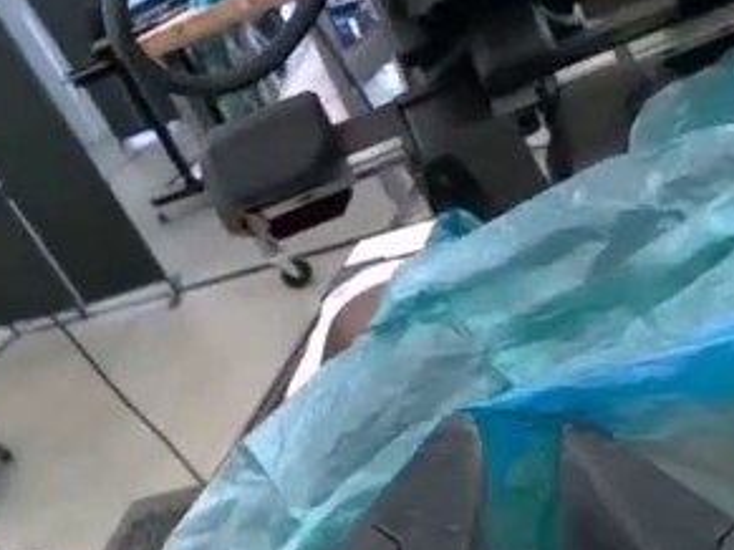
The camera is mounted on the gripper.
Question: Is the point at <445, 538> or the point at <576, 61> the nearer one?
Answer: The point at <445, 538>

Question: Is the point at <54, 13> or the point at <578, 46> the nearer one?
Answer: The point at <578, 46>

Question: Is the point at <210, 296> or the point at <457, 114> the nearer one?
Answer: The point at <457, 114>

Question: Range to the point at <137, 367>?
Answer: 129.4 inches

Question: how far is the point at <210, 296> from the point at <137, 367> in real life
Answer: 19.5 inches

